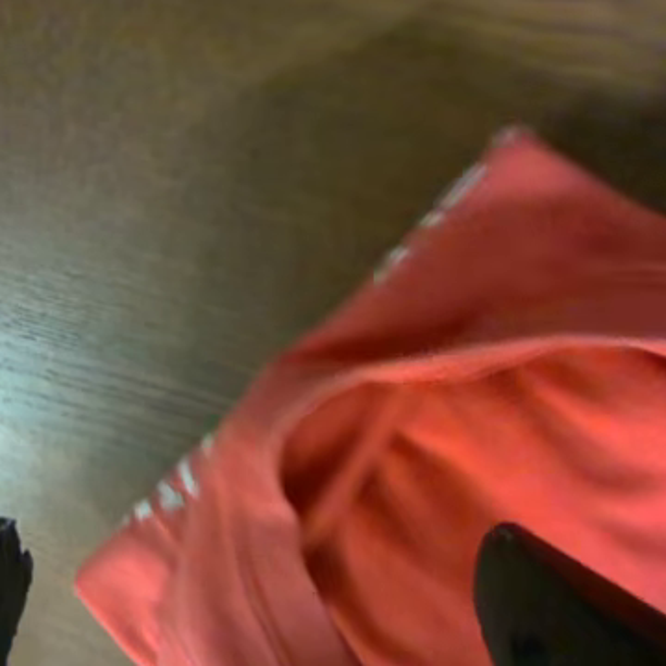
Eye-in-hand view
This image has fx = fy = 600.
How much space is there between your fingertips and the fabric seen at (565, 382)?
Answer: ~3.4 inches.
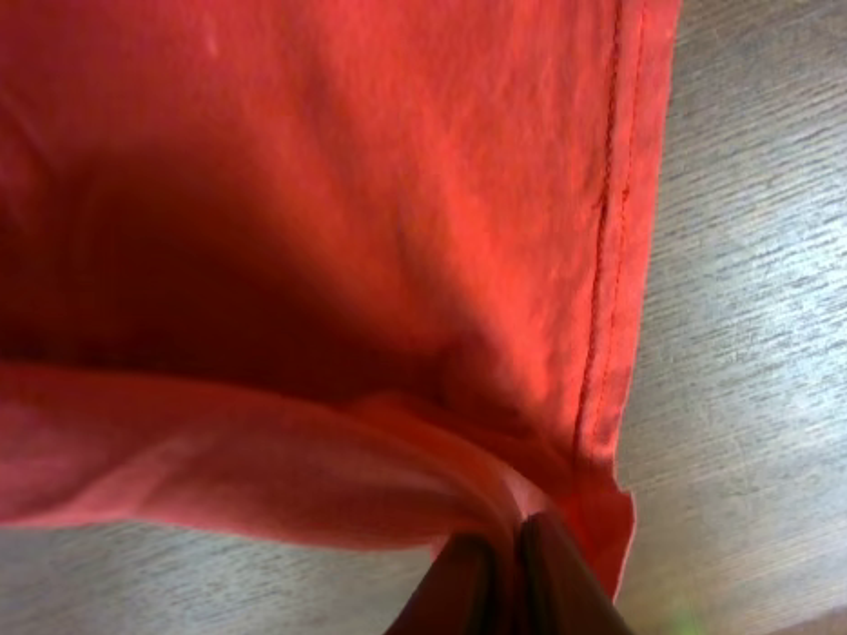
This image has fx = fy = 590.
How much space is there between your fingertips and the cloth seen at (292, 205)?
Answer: ~4.1 inches.
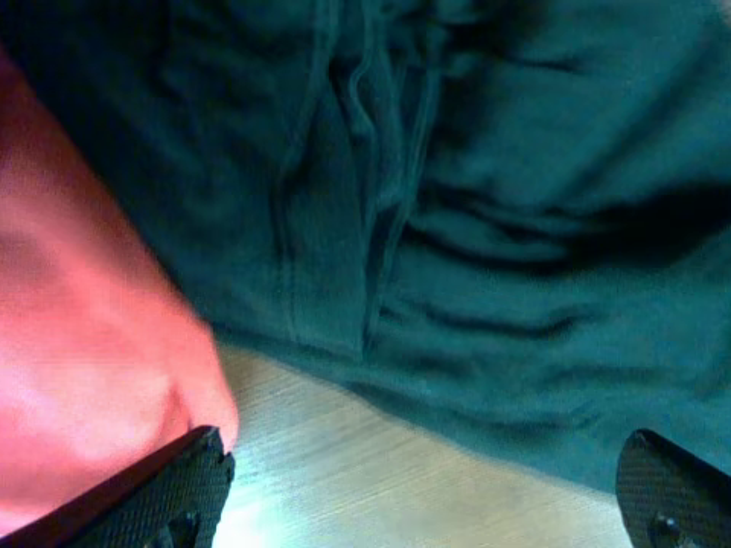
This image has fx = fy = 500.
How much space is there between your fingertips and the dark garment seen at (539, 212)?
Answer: ~4.3 inches.
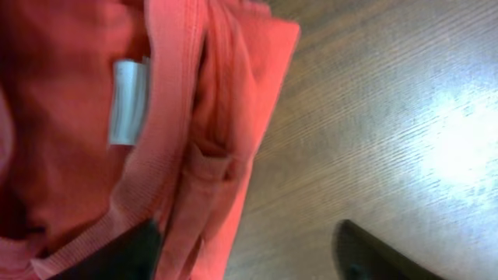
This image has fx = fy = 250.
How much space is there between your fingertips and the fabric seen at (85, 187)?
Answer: ~2.9 inches.
